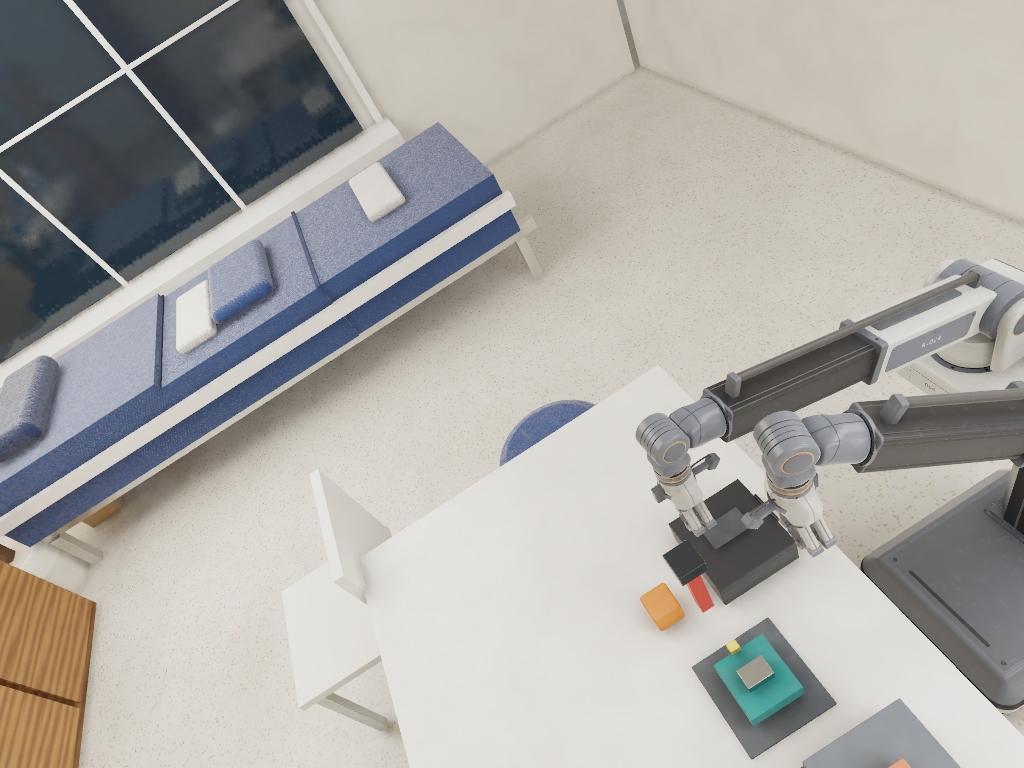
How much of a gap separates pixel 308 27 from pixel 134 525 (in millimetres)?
3180

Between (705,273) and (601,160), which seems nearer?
(705,273)

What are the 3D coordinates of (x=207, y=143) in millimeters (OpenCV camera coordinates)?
(-1911, -1509, 3985)

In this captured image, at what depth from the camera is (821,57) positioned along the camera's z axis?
10.291ft

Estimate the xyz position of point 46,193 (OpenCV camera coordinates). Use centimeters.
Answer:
(-279.5, -114.4, 381.2)

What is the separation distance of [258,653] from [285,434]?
130.2 cm

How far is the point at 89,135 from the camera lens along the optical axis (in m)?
3.726

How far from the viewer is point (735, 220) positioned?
3.366 metres

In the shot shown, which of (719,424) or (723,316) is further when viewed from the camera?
(723,316)

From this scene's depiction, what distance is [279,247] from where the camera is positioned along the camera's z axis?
12.045ft

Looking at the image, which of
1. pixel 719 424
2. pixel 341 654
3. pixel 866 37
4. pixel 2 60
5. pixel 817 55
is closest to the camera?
pixel 719 424

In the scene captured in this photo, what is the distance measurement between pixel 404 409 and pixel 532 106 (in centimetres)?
261.9

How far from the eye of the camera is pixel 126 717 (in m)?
2.909

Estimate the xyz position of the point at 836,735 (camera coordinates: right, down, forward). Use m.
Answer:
(0.617, 0.668, 1.207)

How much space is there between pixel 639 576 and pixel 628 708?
0.974 feet

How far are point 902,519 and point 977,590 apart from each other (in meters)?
0.444

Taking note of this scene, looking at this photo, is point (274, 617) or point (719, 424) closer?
point (719, 424)

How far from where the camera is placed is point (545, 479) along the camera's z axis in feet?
6.041

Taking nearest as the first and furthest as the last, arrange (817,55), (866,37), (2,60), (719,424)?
(719,424) → (866,37) → (817,55) → (2,60)

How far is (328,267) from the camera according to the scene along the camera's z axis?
3.287 meters

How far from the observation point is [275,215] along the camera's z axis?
4092 millimetres

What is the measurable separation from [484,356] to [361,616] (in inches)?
65.43

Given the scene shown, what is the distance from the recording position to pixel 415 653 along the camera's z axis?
1.660 metres
